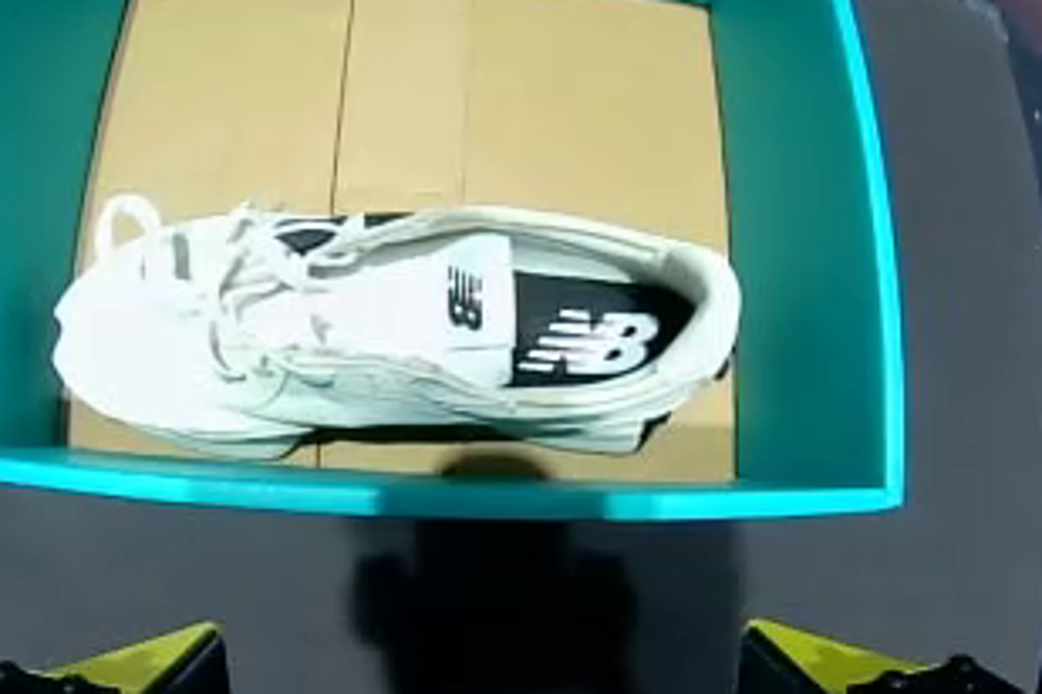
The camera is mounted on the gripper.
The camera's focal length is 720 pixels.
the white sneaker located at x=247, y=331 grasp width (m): 0.08
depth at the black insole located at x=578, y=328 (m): 0.31
